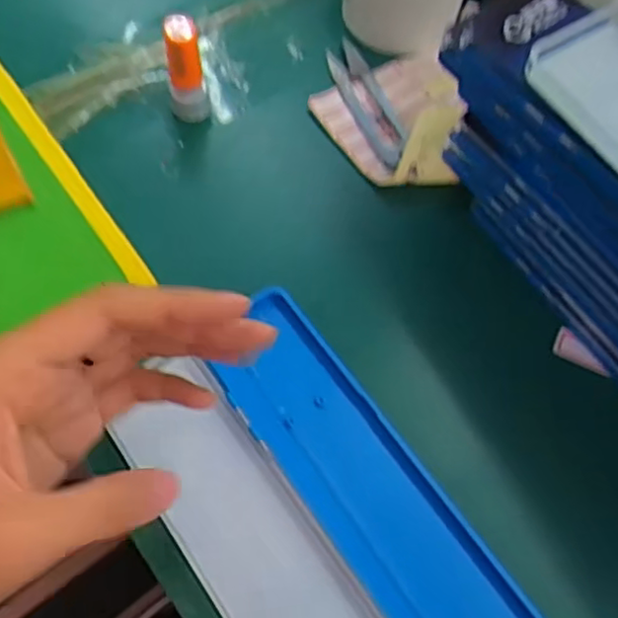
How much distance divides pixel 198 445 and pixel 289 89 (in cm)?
22.9

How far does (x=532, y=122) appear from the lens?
276mm

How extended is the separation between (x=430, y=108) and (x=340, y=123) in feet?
0.18

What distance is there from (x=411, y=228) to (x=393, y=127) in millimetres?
66

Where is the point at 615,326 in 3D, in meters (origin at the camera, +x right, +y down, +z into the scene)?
(0.145, 0.008, 0.312)

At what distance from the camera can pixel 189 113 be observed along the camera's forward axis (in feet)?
1.28

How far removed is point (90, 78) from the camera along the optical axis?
1.307 ft

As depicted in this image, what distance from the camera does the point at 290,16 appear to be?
43.0cm

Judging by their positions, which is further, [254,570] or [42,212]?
[42,212]

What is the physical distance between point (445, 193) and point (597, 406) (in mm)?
139

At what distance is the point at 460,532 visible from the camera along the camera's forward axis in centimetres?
29.3

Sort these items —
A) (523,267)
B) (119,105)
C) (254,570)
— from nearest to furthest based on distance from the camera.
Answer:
(254,570) < (523,267) < (119,105)

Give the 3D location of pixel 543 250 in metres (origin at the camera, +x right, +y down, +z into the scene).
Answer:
(0.118, -0.030, 0.331)

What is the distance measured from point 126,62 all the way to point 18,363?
0.26 m

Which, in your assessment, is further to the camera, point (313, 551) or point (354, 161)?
point (354, 161)

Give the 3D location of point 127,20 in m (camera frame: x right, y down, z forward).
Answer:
(-0.119, -0.190, 0.431)

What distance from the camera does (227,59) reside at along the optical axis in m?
0.41

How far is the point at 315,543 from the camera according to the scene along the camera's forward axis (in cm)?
29.0

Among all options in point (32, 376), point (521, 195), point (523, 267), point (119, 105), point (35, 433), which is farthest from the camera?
point (119, 105)

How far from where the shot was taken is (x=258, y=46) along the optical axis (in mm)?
420

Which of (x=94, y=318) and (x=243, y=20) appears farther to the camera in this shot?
(x=243, y=20)

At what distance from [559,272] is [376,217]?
0.10 metres

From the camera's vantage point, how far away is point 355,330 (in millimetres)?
385
